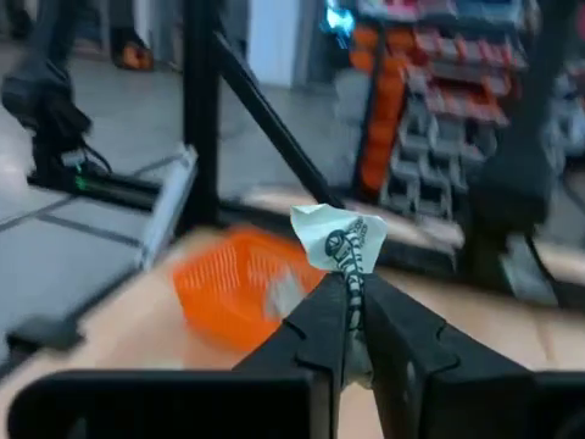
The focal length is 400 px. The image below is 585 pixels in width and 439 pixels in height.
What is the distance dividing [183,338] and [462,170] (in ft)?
6.28

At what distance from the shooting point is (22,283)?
1.64 meters

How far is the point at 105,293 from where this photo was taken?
15.40 inches

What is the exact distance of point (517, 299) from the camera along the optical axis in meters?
0.44

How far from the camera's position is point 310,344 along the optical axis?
0.215 feet

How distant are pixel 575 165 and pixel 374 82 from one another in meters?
1.12

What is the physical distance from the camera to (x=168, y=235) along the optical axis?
0.47 metres

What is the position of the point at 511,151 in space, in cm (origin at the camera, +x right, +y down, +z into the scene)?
(22.1, -6.8, 38.6)

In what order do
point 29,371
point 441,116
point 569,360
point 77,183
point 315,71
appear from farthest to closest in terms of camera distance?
point 315,71 > point 441,116 > point 77,183 > point 569,360 > point 29,371

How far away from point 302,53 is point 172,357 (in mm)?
5089

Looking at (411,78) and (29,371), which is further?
(411,78)

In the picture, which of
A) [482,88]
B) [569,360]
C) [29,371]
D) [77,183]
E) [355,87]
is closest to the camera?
[29,371]

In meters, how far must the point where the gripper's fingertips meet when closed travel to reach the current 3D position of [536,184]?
0.34

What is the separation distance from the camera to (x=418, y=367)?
6.2 centimetres

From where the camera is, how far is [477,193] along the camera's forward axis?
39.9cm

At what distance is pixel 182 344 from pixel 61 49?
45.2cm

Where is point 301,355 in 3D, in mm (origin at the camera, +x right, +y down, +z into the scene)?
(2, 21, 62)

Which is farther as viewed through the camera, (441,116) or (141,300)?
(441,116)

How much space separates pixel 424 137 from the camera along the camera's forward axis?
2038 mm

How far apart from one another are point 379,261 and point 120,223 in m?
2.00

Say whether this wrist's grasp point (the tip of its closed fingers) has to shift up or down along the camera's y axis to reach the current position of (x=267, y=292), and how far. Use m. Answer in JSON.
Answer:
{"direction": "down", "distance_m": 0.053}

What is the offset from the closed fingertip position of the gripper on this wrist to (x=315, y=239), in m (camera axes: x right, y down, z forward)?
(-0.009, -0.013, 0.014)

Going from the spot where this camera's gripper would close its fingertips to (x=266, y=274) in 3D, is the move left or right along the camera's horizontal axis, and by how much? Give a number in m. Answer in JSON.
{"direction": "left", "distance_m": 0.042}

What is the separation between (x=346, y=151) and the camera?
2.52 metres

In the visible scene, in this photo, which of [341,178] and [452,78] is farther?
[341,178]

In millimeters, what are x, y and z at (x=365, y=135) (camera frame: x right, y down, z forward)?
(443, -506, 2382)

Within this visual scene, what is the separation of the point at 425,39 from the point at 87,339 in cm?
197.6
